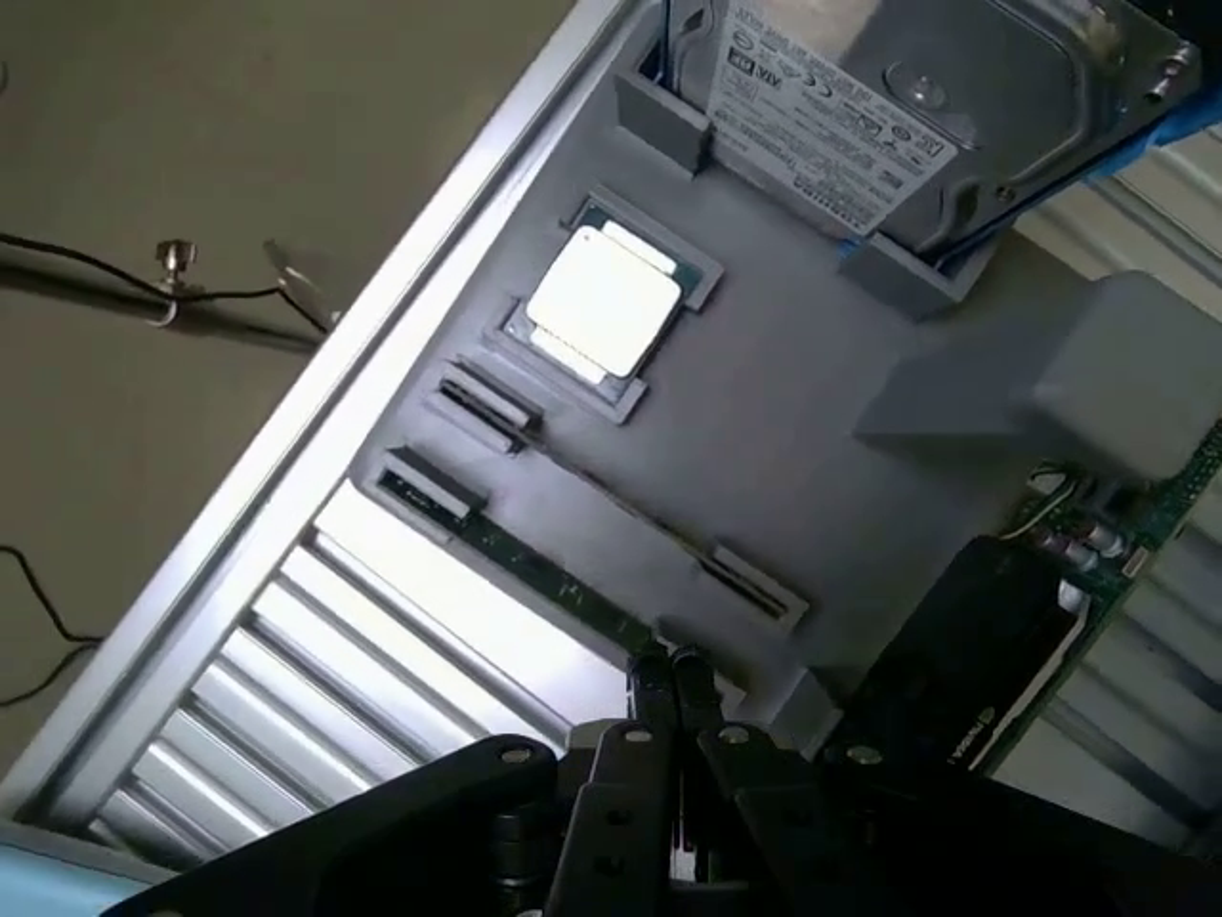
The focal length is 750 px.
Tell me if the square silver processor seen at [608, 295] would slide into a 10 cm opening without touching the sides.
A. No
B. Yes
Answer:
B. Yes
